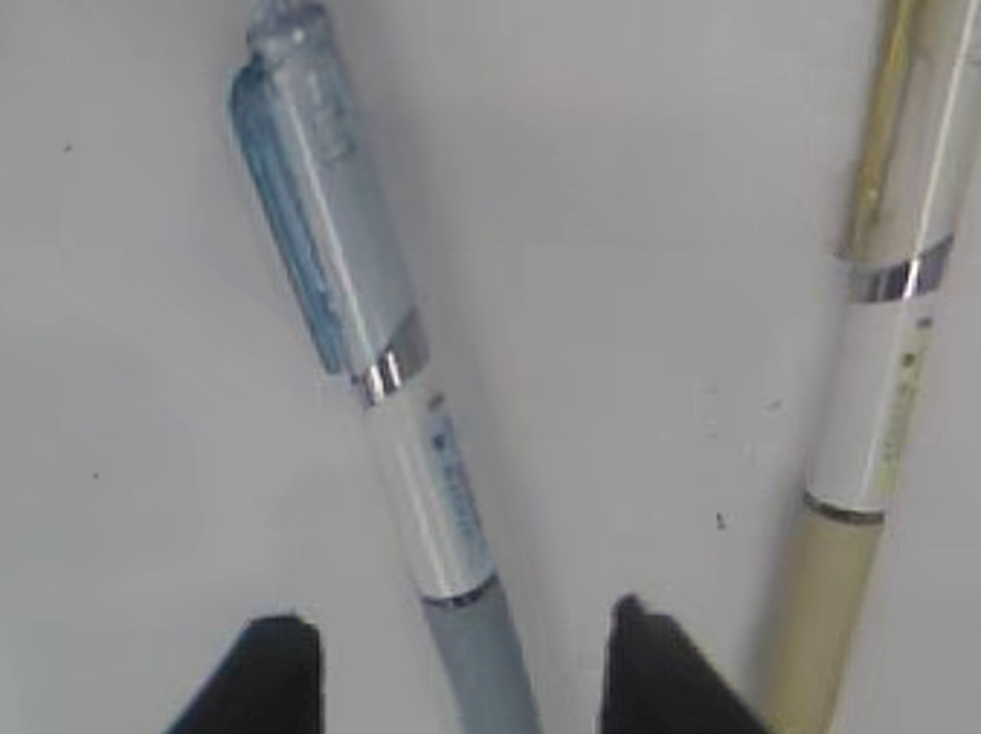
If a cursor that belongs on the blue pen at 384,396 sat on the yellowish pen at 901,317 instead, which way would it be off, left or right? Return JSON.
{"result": "right"}
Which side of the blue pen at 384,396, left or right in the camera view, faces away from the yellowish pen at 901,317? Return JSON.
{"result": "left"}
